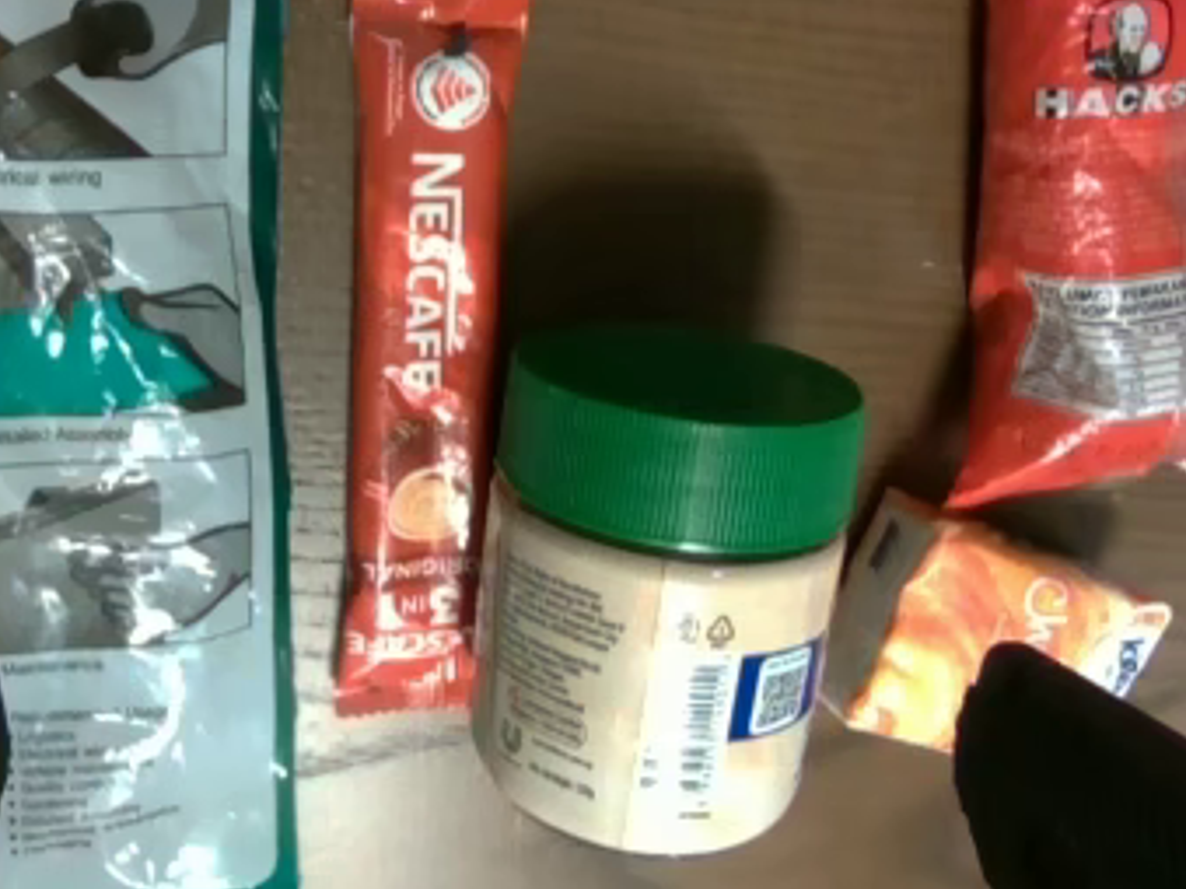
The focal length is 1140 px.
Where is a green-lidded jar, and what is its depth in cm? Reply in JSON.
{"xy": [680, 453], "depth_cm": 18.3}
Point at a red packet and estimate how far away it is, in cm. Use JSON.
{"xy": [439, 22], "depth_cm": 21.0}
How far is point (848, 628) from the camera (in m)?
0.254
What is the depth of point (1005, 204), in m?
0.236
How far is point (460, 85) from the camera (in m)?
0.211
